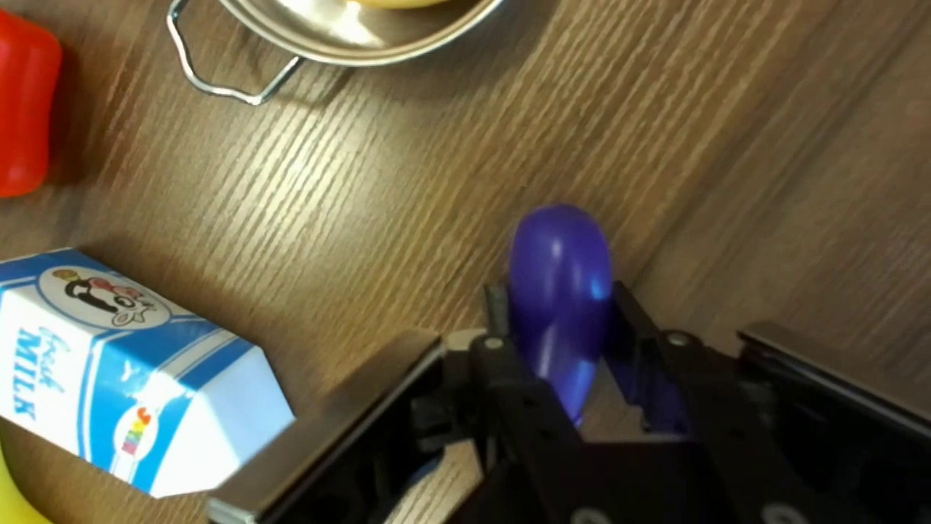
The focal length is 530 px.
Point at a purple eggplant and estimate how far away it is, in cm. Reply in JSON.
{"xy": [558, 255], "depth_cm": 14.7}
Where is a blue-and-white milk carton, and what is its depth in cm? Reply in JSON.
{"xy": [124, 370], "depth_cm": 15.3}
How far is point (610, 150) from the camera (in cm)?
16.8
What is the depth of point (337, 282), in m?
0.19
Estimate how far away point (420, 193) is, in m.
0.18
